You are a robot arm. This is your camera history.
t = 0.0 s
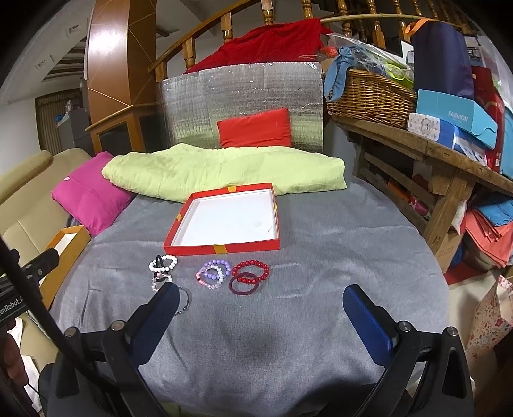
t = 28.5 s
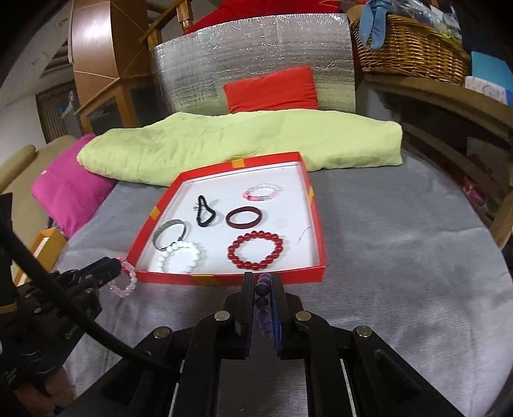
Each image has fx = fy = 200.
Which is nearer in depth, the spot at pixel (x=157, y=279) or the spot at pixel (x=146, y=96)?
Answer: The spot at pixel (x=157, y=279) sits closer.
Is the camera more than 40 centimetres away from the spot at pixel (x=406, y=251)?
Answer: nope
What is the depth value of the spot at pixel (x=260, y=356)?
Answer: 14.9 centimetres from the camera.
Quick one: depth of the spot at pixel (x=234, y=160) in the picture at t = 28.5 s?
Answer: 38.8 centimetres.
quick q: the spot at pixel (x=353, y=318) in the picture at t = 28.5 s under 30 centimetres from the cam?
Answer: yep
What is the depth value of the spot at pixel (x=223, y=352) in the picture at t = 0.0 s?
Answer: I'd estimate 24.7 centimetres.
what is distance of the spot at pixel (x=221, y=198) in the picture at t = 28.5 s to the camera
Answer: It's roughly 33.7 centimetres from the lens.
